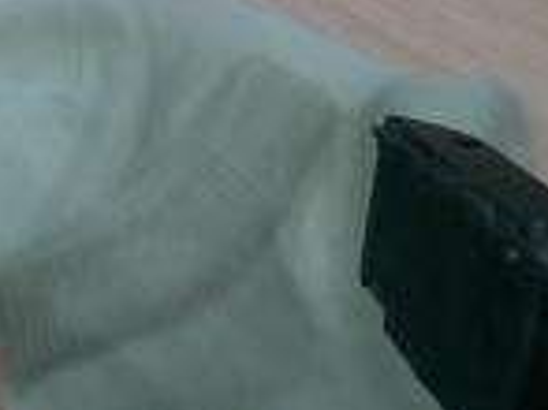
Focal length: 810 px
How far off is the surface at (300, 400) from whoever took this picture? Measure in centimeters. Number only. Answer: 11.0
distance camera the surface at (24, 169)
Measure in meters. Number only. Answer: 0.124
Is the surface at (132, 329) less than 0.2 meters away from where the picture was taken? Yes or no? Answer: Yes.
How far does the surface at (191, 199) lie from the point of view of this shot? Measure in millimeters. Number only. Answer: 119
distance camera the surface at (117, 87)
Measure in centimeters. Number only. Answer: 13.6
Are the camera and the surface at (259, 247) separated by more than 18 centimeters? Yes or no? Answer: No.
